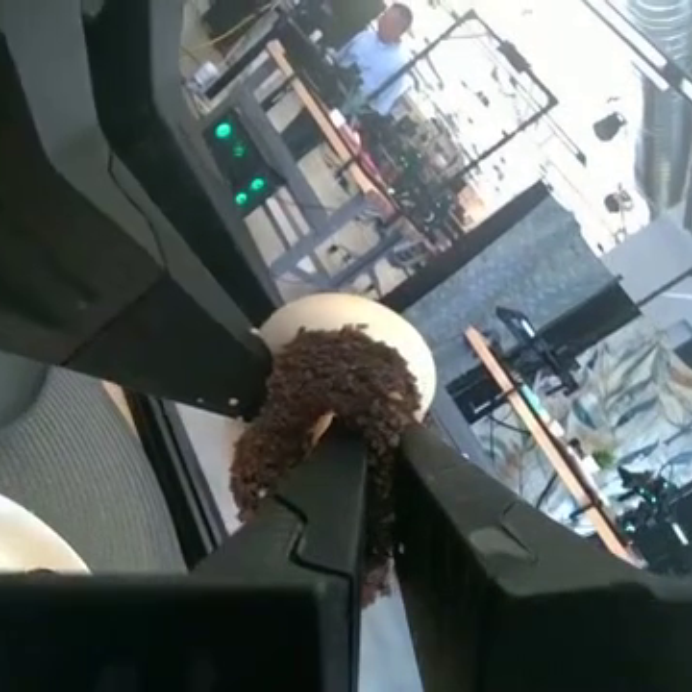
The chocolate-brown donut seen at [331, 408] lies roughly 0.01 metres from the fingertips.
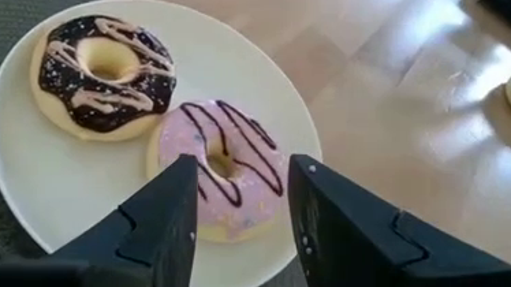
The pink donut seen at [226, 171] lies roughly 0.14 metres from the fingertips.
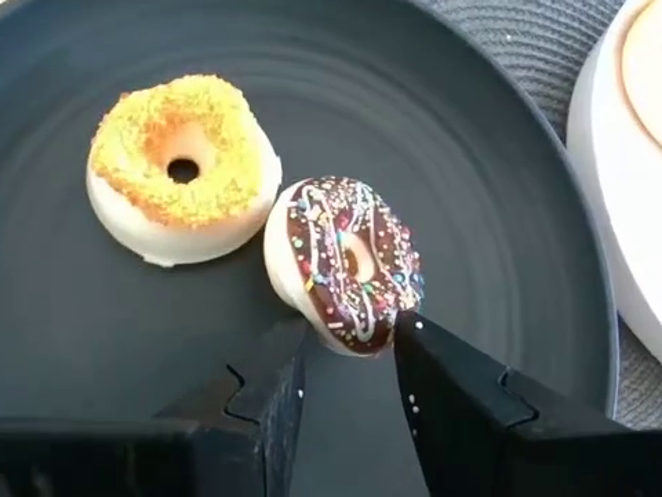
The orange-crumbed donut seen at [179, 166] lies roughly 0.06 metres from the fingertips.
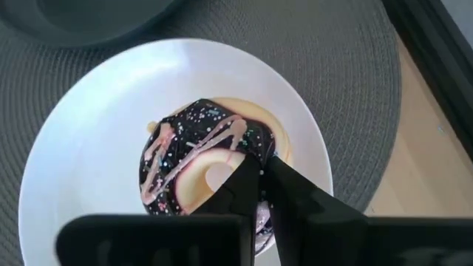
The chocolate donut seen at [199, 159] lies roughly 0.03 metres from the fingertips.
